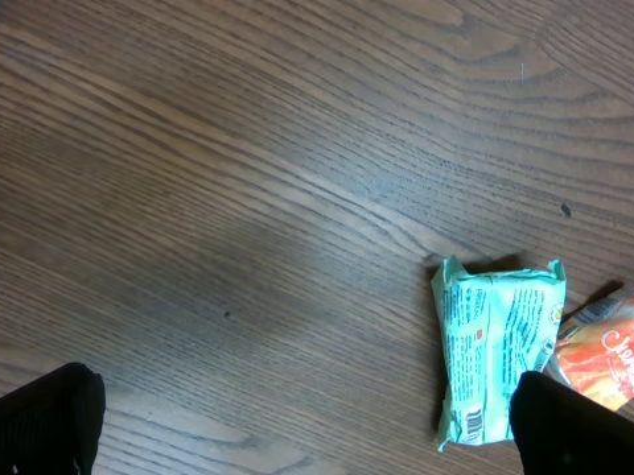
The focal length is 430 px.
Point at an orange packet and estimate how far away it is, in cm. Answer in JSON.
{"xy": [624, 345], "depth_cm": 24.8}
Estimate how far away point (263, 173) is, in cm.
24.9
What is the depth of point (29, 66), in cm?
23.2
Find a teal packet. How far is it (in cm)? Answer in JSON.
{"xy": [501, 308], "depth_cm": 23.4}
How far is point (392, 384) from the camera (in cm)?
27.0
